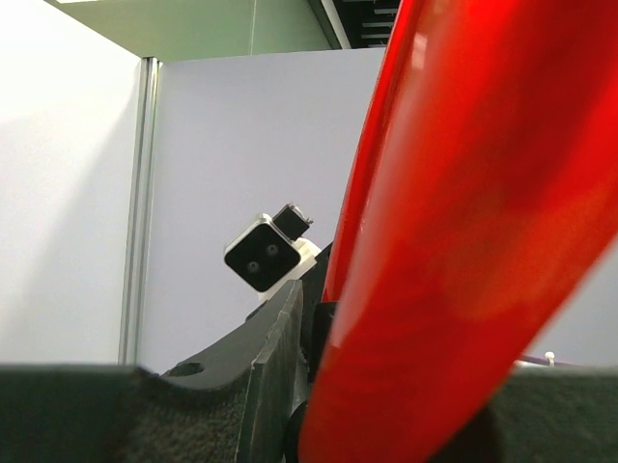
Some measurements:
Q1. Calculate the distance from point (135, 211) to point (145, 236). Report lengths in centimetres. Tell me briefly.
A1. The distance separating point (135, 211) and point (145, 236) is roughly 5.4 centimetres.

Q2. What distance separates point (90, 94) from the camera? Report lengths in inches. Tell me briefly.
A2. The range from the camera to point (90, 94) is 29.4 inches.

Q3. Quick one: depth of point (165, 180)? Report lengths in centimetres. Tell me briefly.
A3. The depth of point (165, 180) is 86.8 centimetres.

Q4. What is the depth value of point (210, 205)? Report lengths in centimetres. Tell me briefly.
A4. Along the camera's viewing axis, point (210, 205) is 83.9 centimetres out.

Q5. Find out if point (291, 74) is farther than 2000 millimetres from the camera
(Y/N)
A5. N

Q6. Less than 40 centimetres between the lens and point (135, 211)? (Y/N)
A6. N

